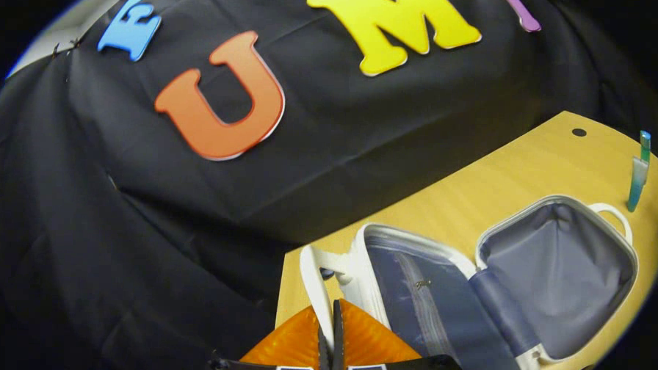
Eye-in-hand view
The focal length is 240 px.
(1) Does the spot at (186, 194) or the spot at (510, 194) sit farther from the camera? Use a full sentence.
Solution: When the spot at (186, 194) and the spot at (510, 194) are compared by camera distance, the farther is the spot at (186, 194).
(2) I'm checking: the spot at (285, 71) further than 20 centimeters from the camera?
Solution: yes
(3) Let me know the depth of the spot at (275, 296). Use a full sentence.
Solution: Looking through the camera, the spot at (275, 296) is about 66.7 centimeters away.
(4) distance camera the spot at (504, 267)
Use a full sentence.
Solution: The camera is separated from the spot at (504, 267) by 26.3 centimeters.
